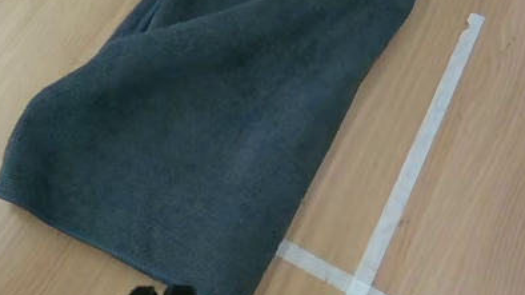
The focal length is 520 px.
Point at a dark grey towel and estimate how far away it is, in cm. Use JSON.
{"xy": [172, 155], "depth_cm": 33.8}
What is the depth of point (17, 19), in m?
0.392
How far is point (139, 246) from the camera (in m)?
0.315
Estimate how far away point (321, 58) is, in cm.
36.8
